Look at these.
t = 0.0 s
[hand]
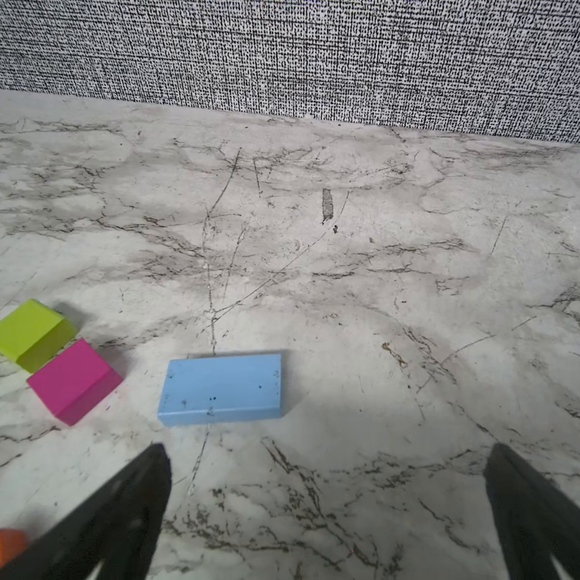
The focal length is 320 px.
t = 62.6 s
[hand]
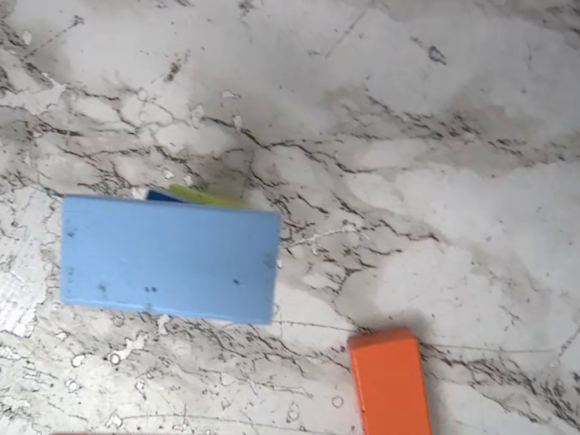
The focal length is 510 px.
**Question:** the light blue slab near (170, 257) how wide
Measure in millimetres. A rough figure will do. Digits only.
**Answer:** 29

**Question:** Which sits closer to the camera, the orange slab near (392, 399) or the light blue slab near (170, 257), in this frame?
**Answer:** light blue slab

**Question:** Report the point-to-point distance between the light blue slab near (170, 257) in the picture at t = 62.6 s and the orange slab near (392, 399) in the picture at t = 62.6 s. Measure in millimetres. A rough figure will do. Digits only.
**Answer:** 142

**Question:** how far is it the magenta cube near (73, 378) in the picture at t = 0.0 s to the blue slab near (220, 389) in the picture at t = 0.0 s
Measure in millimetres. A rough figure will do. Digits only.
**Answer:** 77

